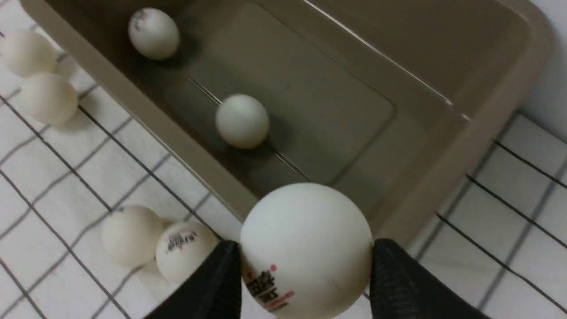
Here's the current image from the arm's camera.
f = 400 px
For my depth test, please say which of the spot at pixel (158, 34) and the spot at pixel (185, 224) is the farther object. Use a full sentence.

In this photo, of the spot at pixel (158, 34) and the spot at pixel (185, 224), the more distant one is the spot at pixel (158, 34).

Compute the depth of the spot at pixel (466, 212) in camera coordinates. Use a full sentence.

By my estimate, the spot at pixel (466, 212) is 0.301 meters from the camera.

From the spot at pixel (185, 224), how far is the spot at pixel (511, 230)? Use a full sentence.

The 3D distance between the spot at pixel (185, 224) and the spot at pixel (511, 230) comes to 0.234 meters.

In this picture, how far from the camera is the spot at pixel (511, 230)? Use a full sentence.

From where the picture was taken, the spot at pixel (511, 230) is about 0.295 meters away.

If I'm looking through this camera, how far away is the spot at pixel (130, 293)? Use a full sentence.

Measured from the camera, the spot at pixel (130, 293) is 0.281 meters away.

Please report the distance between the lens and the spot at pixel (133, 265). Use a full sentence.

From the lens, the spot at pixel (133, 265) is about 0.274 meters away.

